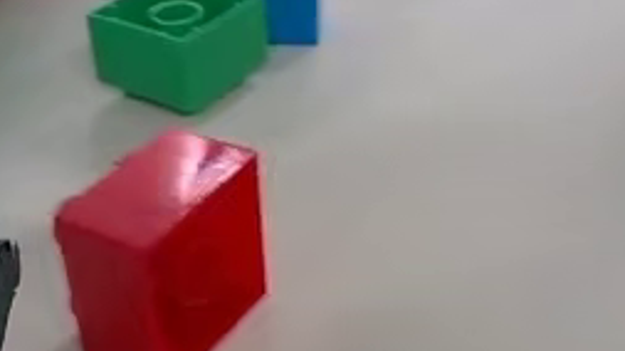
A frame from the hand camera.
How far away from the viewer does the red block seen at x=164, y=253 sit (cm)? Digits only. 15
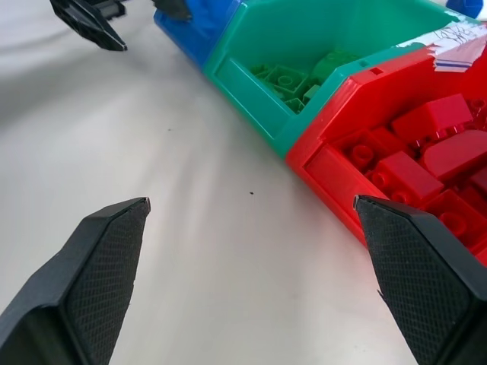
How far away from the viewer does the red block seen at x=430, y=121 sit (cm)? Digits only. 21
